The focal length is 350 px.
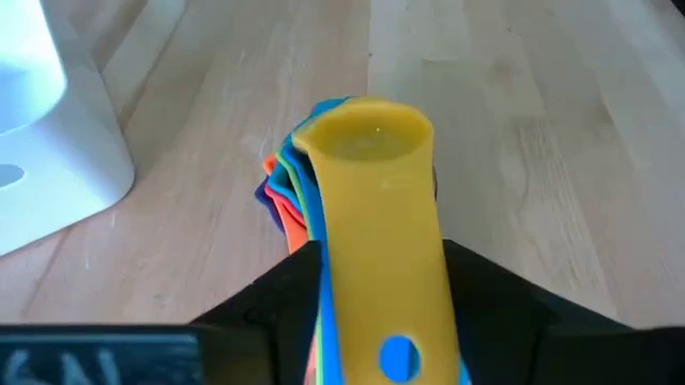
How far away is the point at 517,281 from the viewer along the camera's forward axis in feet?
0.244

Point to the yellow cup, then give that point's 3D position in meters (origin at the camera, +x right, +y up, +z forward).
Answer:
(369, 136), at (0.008, 0.019, 0.116)

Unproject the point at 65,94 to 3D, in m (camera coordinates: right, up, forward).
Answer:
(-0.137, 0.049, 0.169)

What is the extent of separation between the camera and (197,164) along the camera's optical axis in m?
0.245

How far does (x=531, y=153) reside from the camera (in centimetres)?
24.4

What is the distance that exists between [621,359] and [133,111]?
321 mm

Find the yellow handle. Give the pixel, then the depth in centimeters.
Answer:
(380, 241), 9.3 centimeters

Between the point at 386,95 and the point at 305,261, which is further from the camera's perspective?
the point at 386,95

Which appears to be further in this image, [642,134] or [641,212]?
[642,134]

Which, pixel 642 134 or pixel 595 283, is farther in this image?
pixel 642 134

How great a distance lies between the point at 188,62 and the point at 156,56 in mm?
34

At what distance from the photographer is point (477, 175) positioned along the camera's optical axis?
235mm

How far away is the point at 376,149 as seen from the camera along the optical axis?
109 mm

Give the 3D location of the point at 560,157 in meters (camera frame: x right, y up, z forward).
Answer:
(0.152, 0.026, 0.242)

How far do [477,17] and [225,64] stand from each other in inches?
9.62

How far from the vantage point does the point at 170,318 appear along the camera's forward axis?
0.189 meters

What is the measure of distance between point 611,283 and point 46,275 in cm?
32.7

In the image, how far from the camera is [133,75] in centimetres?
30.0

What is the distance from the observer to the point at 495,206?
0.222 meters
